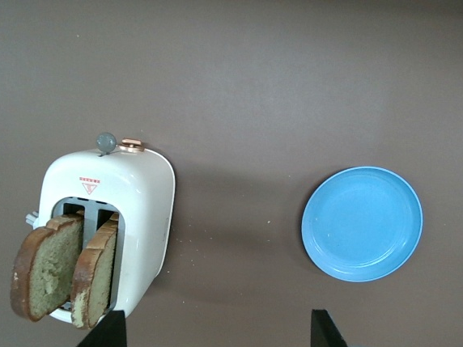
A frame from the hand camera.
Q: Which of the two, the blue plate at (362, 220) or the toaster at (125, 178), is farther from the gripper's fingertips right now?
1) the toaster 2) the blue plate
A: 2)
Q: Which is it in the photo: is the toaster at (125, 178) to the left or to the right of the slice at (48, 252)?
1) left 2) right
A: 2)
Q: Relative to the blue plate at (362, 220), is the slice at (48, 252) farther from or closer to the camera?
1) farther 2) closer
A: 2)
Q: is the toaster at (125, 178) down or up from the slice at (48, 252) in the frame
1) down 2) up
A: 2)
